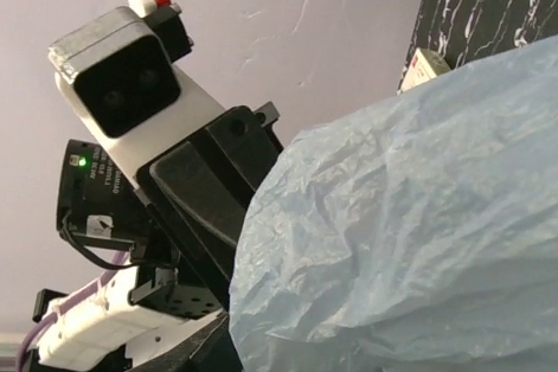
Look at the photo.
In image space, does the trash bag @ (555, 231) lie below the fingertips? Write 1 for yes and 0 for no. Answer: 0
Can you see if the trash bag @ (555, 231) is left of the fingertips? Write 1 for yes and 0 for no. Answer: 0
